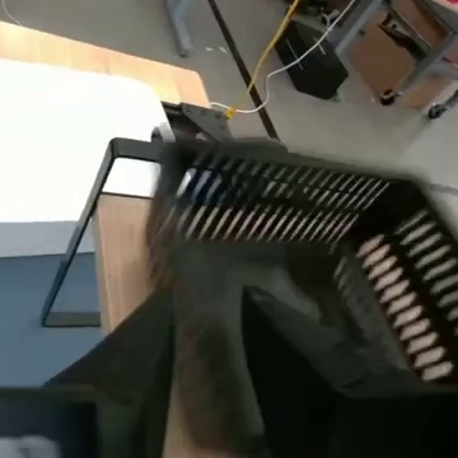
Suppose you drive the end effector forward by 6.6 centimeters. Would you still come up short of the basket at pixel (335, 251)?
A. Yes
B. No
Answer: A. Yes
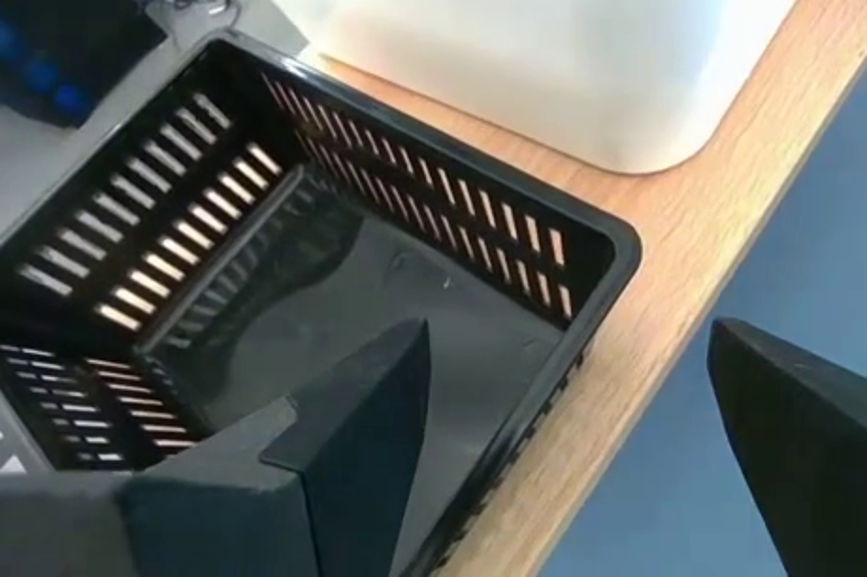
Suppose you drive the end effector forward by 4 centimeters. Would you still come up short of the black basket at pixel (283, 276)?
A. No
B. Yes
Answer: B. Yes
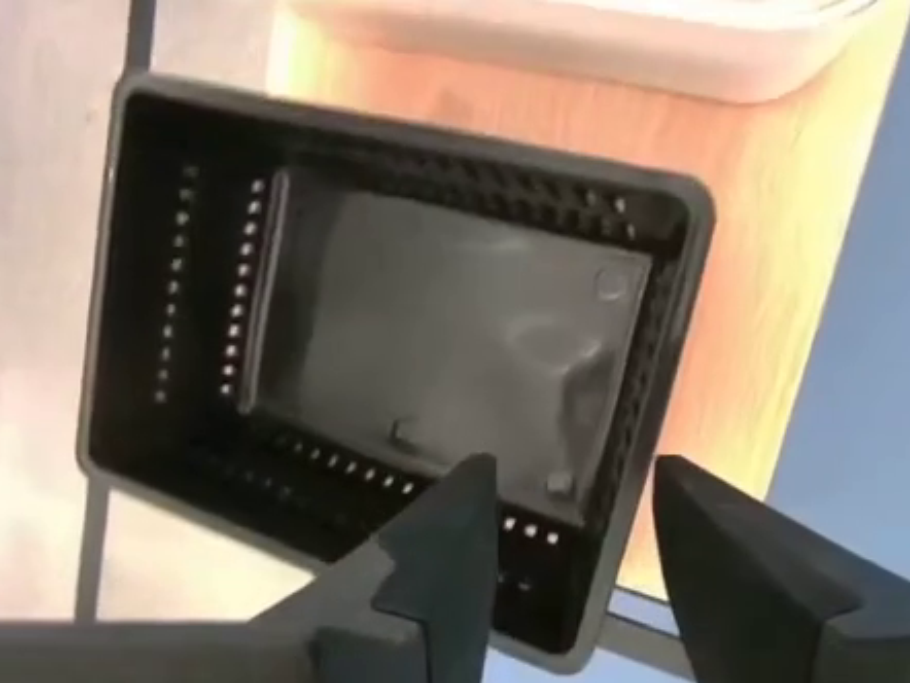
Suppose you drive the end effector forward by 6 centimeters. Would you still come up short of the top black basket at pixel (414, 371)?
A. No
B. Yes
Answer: B. Yes
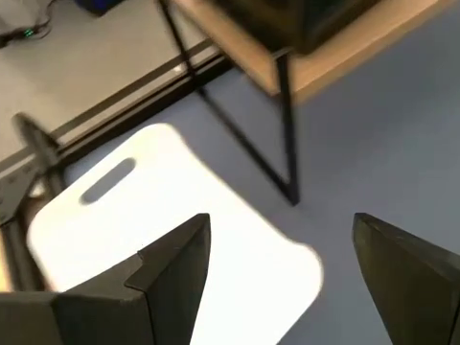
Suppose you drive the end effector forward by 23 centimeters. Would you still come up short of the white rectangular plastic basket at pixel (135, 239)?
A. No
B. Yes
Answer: A. No
